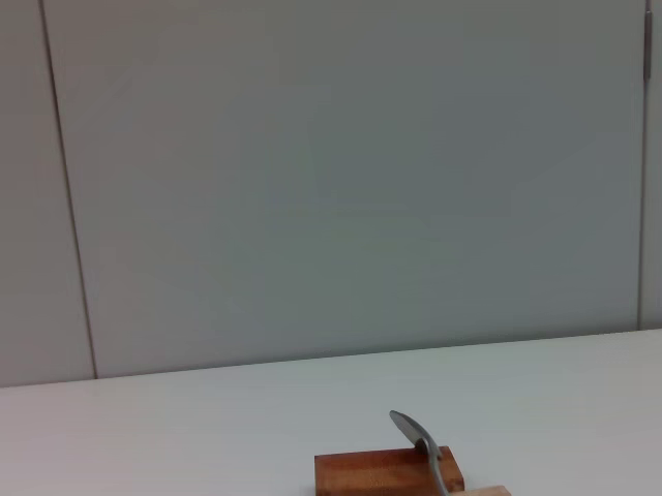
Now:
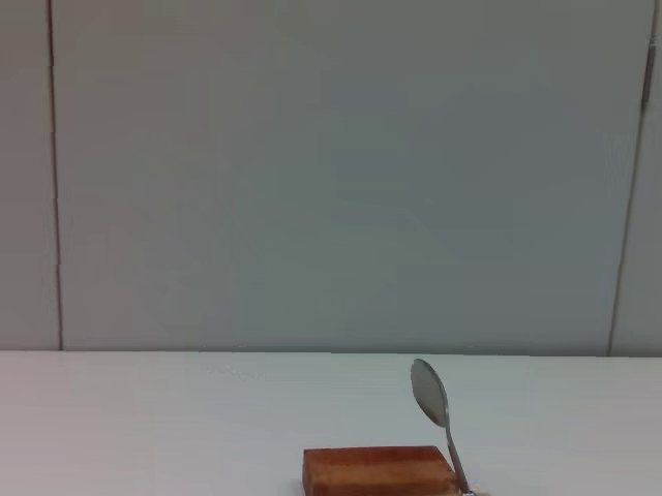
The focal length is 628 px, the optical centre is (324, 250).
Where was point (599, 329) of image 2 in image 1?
[626, 304]
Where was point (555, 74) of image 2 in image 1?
[550, 54]
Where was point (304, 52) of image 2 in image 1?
[295, 64]
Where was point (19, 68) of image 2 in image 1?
[25, 115]
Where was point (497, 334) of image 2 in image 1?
[520, 320]
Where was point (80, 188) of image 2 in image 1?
[96, 222]
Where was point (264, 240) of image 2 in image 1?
[277, 252]
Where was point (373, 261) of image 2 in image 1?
[387, 261]
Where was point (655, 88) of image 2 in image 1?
[655, 55]
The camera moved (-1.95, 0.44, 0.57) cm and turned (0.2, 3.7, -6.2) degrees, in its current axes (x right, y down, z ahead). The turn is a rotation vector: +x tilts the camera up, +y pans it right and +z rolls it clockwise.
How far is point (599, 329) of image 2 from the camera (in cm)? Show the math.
Same point in image 1: (626, 304)
Lens distortion: small
Corrected for the turn = (626, 304) rotated by (-0.2, -3.7, 6.2) degrees = (570, 334)
Shift in x = 570 - 599 = -29 px
Pixels from centre = 570 - 324 = 246 px
Depth = (focal length * move right - pixels from centre * move ahead) / shift = (628 * (-1.95) - 246 * 0.57) / (-29) = (-1224.6 - 140.22) / (-29) = -1364.82 / (-29) = 47.1 cm
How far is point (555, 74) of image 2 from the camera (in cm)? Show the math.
Same point in image 1: (550, 54)
Lens distortion: small
Corrected for the turn = (550, 54) rotated by (-0.2, -3.7, 6.2) degrees = (524, 83)
Shift in x = 524 - 555 = -31 px
Pixels from centre = 524 - 324 = 200 px
Depth = (focal length * move right - pixels from centre * move ahead) / shift = (628 * (-1.95) - 200 * 0.57) / (-31) = (-1224.6 - 114) / (-31) = -1338.6 / (-31) = 43.2 cm
